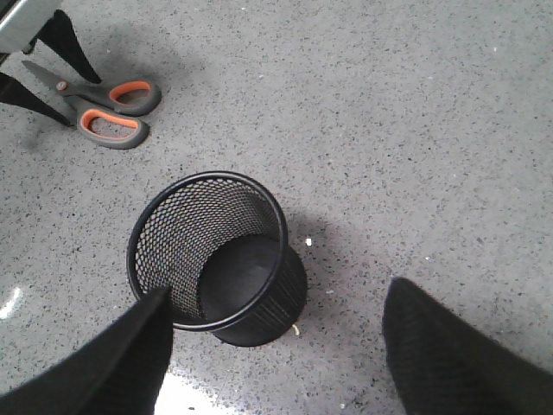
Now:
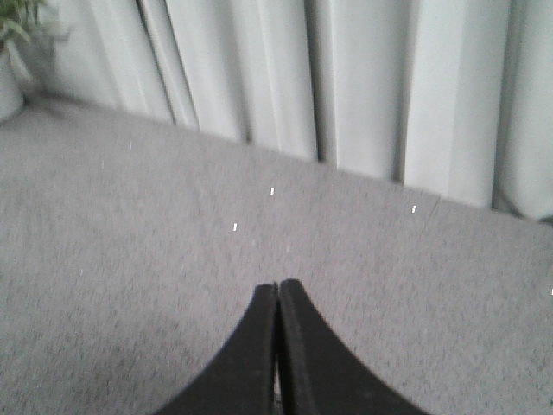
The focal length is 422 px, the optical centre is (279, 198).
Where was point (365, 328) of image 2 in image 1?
[345, 90]
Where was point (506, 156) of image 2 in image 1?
out of view
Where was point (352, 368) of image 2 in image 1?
on the gripper
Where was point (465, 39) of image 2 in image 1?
out of view
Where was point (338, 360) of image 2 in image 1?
on the gripper
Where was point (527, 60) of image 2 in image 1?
out of view
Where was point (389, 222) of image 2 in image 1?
out of view
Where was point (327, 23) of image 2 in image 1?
out of view
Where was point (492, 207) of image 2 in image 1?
out of view
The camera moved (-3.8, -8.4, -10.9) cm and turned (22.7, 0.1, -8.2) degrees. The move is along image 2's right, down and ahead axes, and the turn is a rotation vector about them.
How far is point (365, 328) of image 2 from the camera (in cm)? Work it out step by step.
In image 1: (345, 90)
Lens distortion: small
Without the rotation = (345, 90) rotated by (-22.7, -0.1, 8.2) degrees = (346, 270)
Parallax in y = 270 - 328 = -58 px
Pixels from centre = 270 - 198 = 72 px
Depth = (focal length * move down - pixels from centre * move ahead) / parallax = (422 * (-8.4) - 72 * (-10.9)) / (-58) = (-3544.8 - (-784.8)) / (-58) = -2760 / (-58) = 47.6 cm
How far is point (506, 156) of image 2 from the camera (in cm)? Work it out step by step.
In image 1: out of view, so can't triangulate
Estimated depth: about 60.2 cm
